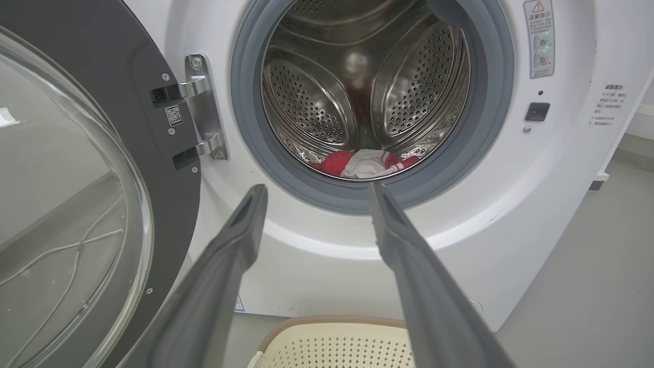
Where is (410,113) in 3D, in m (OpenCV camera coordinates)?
(0.230, -0.194, 0.711)

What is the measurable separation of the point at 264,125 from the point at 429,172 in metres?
0.258

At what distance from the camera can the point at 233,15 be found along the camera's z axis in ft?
0.922

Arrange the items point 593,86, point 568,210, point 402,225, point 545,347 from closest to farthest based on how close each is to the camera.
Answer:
1. point 402,225
2. point 593,86
3. point 568,210
4. point 545,347

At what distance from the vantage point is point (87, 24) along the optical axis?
0.195 m

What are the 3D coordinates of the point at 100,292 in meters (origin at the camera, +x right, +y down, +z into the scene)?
(-0.224, 0.108, 0.247)

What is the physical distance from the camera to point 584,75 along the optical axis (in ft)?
0.872

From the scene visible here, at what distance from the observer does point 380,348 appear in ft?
1.527

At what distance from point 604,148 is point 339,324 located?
0.448 metres

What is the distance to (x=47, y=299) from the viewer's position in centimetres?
22.2

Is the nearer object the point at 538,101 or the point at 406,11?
the point at 538,101

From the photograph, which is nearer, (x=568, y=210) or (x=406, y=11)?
(x=568, y=210)

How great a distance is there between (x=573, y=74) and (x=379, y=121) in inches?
18.73

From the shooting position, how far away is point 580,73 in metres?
0.268

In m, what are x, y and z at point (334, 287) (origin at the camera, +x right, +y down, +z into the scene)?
(0.014, 0.196, 0.495)

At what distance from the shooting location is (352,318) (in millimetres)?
444

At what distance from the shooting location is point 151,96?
0.842 ft

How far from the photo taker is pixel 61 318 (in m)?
0.234

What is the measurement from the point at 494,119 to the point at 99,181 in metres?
0.430

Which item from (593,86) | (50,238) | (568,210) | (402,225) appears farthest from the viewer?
(568,210)

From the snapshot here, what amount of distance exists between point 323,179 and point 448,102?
17.41 inches

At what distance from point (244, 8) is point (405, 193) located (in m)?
0.315

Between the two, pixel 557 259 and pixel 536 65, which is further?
pixel 557 259
